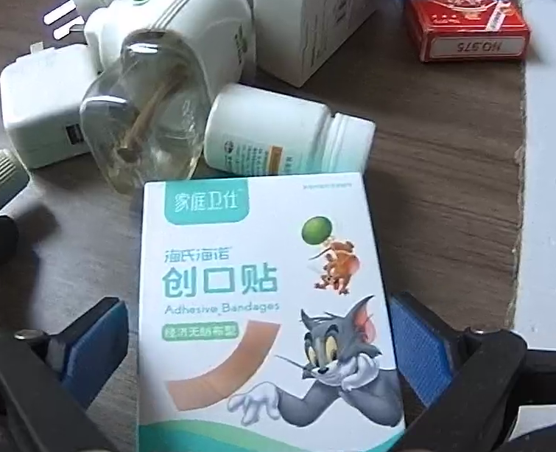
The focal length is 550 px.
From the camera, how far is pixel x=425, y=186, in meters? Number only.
0.209
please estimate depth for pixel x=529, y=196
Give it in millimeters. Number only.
206
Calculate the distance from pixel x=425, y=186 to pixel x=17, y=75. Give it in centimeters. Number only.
16.9
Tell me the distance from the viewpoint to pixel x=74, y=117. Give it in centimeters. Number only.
19.1
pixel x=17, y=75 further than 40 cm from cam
No
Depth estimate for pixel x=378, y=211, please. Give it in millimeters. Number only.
203
